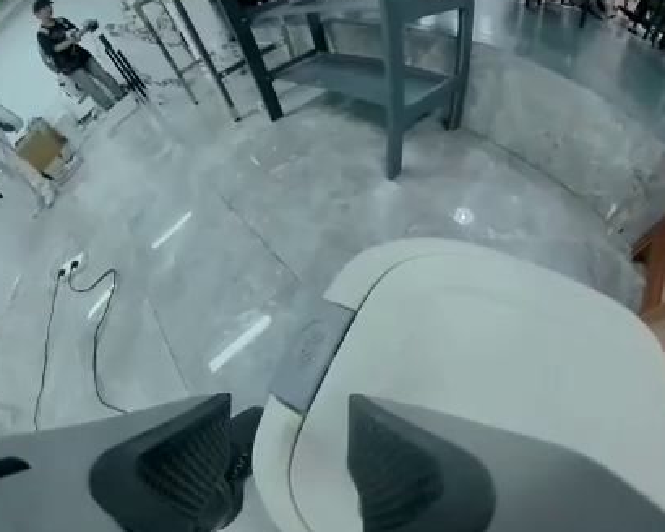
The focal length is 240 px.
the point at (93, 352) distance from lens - 588 millimeters.
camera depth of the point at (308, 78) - 777 millimeters.
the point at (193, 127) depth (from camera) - 1165 millimeters.
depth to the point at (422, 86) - 634 millimeters.
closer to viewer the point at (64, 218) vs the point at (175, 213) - The point at (175, 213).
